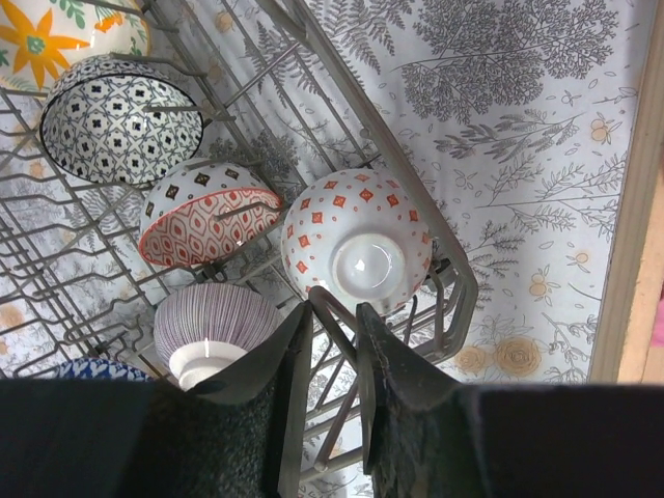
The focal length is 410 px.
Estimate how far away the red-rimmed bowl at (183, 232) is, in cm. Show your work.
Real size ≈ 10.7 cm
Edges: (141, 255), (254, 173)
Apparent size = √((254 - 141)² + (255 - 173)²) = 140 px
Depth = focal length · real size / apparent size = 410 · 10.7 / 140 = 31.3 cm
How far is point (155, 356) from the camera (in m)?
0.474
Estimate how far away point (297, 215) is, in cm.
26.9
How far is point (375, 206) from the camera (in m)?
0.248
